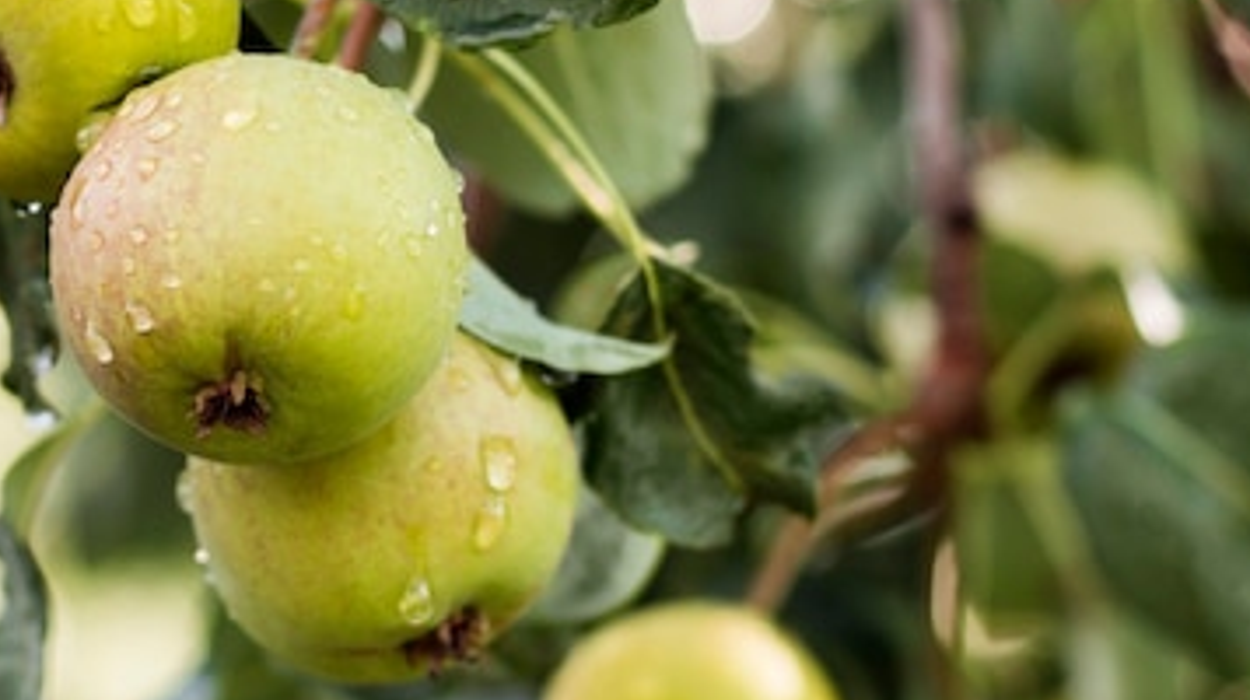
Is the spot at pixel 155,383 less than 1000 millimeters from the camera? Yes.
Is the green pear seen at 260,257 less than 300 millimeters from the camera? No.
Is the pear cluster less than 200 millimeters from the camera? No.
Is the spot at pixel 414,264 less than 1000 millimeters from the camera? Yes.
